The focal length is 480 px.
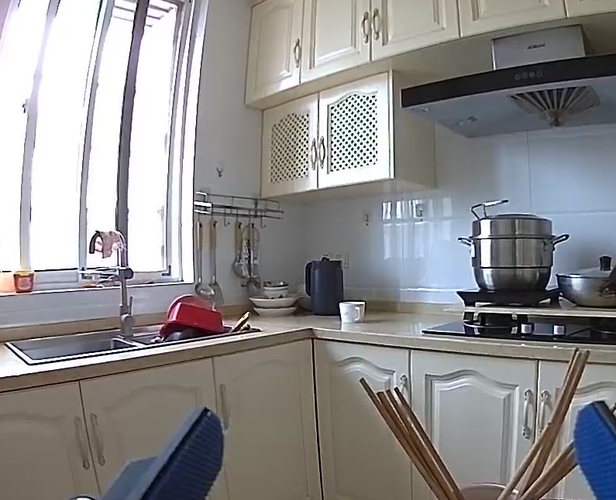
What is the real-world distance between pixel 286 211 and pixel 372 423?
1.200m

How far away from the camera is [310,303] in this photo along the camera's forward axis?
2.057 meters

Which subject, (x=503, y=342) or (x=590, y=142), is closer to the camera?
(x=503, y=342)

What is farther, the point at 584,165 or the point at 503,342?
the point at 584,165

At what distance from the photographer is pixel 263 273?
2.242 m

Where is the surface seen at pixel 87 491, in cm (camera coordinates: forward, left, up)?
(101.2, 59.1, -58.8)

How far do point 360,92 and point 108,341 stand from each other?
1.324m

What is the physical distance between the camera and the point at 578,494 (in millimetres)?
1004

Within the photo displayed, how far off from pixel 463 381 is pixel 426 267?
79.9 centimetres

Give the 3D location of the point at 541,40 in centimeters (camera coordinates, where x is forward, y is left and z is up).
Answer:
(127.4, -70.2, 68.1)

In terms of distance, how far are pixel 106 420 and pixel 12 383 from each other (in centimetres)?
27.1

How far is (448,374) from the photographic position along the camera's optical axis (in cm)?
130.0

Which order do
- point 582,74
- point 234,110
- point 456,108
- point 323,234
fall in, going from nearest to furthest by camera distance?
point 582,74
point 456,108
point 234,110
point 323,234

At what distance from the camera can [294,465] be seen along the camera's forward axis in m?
1.555

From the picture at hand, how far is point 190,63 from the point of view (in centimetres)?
204.8

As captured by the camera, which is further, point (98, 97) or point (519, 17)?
point (98, 97)

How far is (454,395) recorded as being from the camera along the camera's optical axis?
1.285 m

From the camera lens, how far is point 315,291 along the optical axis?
2.028 metres

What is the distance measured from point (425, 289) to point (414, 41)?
1.031 metres

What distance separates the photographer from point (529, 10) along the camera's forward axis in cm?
124.9

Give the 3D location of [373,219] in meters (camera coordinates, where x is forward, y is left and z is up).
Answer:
(2.197, -0.303, 0.142)

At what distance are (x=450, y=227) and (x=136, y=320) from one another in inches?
51.71

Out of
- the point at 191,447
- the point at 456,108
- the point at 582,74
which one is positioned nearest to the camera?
the point at 191,447
